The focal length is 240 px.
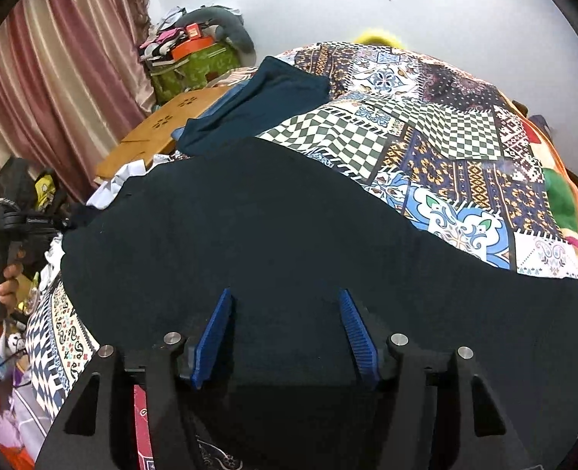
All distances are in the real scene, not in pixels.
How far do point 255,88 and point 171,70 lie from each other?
4.112ft

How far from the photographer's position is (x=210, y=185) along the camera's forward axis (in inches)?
7.95

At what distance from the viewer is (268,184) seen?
7.60 inches

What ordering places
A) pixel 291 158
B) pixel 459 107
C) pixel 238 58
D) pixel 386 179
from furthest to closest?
pixel 238 58, pixel 459 107, pixel 386 179, pixel 291 158

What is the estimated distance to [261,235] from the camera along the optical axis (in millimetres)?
162

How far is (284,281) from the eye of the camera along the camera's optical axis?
137mm

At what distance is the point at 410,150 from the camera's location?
0.268 meters

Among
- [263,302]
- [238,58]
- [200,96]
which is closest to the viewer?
[263,302]

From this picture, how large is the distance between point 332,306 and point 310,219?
67 millimetres

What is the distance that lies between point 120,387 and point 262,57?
1812mm

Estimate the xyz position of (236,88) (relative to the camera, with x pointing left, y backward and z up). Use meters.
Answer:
(0.124, -0.481, 0.349)

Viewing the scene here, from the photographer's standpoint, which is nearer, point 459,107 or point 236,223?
point 236,223

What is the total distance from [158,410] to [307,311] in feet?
0.302

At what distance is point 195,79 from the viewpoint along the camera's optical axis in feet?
3.848

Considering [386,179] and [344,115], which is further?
[344,115]

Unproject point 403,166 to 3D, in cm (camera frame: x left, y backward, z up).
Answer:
(-14.0, -25.6, 8.3)

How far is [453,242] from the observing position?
187mm

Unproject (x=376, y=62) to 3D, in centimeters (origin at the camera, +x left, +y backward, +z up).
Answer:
(-24.4, -49.7, 47.6)

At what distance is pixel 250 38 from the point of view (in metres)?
1.170

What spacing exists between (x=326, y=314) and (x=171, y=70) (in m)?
1.719

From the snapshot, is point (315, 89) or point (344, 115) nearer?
point (344, 115)

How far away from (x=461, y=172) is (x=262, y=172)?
0.944 feet

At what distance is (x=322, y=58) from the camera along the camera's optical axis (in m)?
0.536
